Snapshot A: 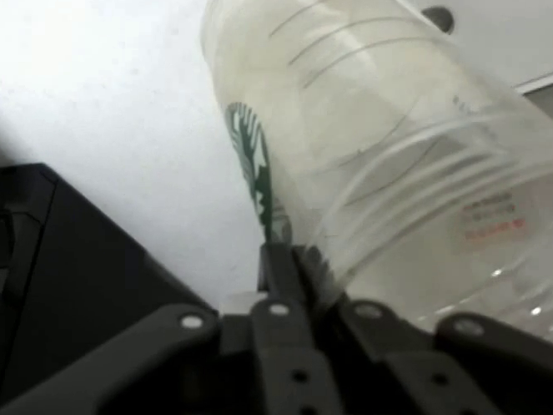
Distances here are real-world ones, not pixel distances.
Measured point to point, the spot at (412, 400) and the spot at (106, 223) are 14 in apart.
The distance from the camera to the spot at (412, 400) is 4 in.
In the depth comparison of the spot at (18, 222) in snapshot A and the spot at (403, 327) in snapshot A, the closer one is the spot at (403, 327) in snapshot A.
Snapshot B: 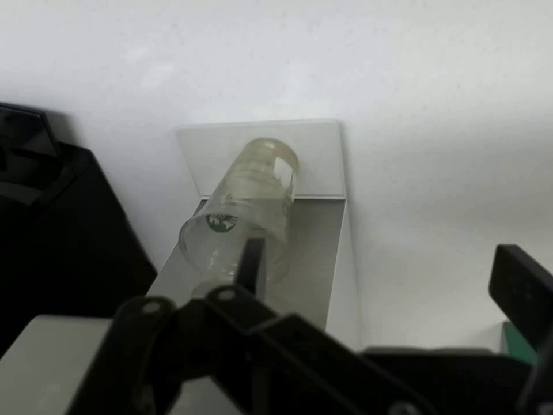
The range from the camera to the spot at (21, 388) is 10 in.
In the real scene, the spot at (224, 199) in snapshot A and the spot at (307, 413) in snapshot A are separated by 13 in, point to point.
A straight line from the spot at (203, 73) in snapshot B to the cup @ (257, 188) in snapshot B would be 6 in long.
